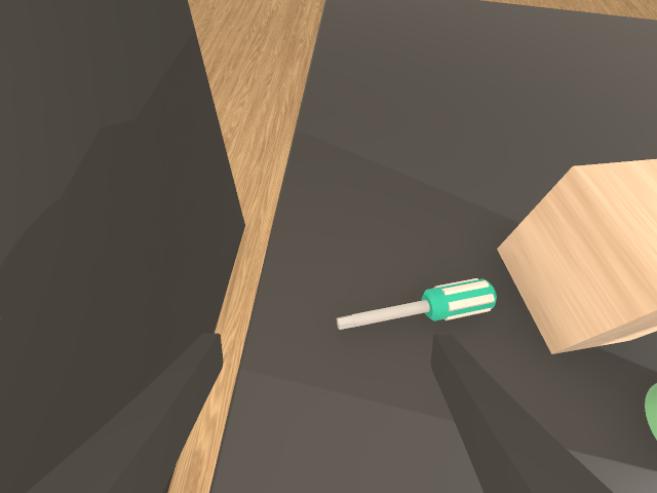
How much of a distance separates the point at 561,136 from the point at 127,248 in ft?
1.861

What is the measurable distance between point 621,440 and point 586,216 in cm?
13.4

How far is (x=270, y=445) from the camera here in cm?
18.2

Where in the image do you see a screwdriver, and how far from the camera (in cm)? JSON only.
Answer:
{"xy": [434, 304], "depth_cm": 21.2}

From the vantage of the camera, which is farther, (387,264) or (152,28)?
(152,28)

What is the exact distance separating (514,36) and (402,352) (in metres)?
0.489

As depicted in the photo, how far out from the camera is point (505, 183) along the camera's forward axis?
0.997 feet

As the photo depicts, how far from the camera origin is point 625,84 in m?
0.410

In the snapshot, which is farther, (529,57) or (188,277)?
(188,277)

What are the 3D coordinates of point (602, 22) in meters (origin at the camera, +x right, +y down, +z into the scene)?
(0.419, -0.344, 0.505)

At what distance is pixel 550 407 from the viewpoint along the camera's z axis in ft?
0.661

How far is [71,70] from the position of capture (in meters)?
0.349

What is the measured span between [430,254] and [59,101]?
397 mm

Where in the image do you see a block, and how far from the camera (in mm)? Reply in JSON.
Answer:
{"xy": [590, 256], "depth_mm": 183}

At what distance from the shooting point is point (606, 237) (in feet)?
0.568

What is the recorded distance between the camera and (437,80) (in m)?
0.390

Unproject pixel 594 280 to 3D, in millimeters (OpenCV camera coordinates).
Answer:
(147, 19, 182)

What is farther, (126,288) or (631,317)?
(126,288)

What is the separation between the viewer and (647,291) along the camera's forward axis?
15.6 cm
